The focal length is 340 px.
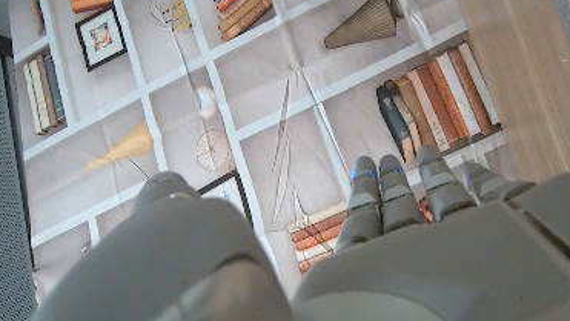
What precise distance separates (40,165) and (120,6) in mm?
317

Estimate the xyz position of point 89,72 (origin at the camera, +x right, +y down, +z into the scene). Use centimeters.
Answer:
(-36.5, -15.9, 74.6)

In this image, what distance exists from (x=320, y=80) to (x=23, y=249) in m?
1.28

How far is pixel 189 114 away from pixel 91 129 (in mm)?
208

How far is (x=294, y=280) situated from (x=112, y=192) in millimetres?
368

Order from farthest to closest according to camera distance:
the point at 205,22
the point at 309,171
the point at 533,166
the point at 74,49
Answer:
the point at 74,49 → the point at 205,22 → the point at 309,171 → the point at 533,166

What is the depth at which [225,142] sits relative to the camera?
61.3 centimetres

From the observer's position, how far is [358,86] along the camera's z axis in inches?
20.90

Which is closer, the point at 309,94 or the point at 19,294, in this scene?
the point at 309,94

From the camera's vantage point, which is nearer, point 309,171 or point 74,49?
point 309,171

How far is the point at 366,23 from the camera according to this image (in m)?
0.54

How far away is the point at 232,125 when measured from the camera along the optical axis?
0.61 m

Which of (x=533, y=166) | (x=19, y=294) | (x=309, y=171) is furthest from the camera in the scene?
(x=19, y=294)

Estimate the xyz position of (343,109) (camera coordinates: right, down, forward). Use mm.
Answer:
(95, -75, 537)

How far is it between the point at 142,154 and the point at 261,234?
0.878 ft

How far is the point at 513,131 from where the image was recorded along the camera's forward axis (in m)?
0.40

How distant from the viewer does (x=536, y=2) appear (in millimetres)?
249

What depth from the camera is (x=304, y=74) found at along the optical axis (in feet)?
1.86

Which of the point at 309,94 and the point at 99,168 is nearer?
the point at 309,94

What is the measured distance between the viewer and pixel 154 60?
688 mm

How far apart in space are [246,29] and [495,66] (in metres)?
0.42

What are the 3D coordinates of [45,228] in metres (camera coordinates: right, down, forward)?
(-0.425, 0.110, 0.740)

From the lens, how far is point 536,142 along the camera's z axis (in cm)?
33.8
